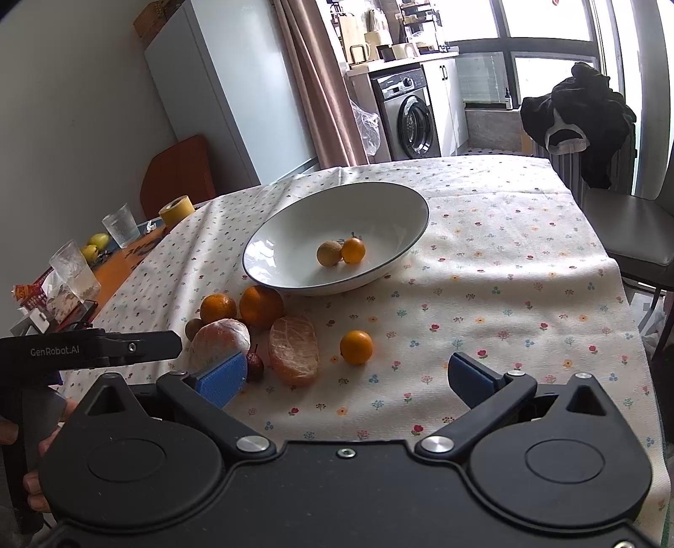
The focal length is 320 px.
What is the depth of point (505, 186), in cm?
37.9
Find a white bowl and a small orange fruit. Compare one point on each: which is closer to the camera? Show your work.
White bowl: at (387, 216), depth ~ 36.7 cm
Small orange fruit: at (357, 347), depth ~ 22.4 cm
Comparison: 22.4 < 36.7
Answer: small orange fruit
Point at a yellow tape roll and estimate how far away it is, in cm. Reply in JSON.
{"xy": [181, 208], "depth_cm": 62.3}
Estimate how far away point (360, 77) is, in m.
1.434
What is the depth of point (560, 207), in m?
0.312
